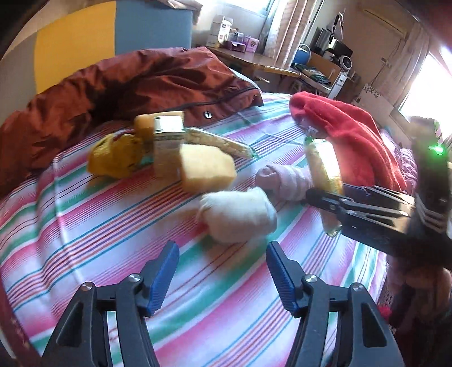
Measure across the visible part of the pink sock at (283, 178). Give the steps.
True span ≈ 4.7 cm
Opposite edges: (282, 201), (285, 165)
Apparent span = √((285 - 282)² + (201 - 165)²) = 36 px
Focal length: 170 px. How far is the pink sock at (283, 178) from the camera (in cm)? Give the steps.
Distance from the camera = focal length · true span / apparent span = 170 · 4.7 / 36 = 22.2 cm
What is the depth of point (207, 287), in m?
0.150
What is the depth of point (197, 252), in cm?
16.8
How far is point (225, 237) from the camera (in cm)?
16.2
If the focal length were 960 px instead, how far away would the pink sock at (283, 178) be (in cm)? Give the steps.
Distance from the camera = focal length · true span / apparent span = 960 · 4.7 / 36 = 125.3 cm
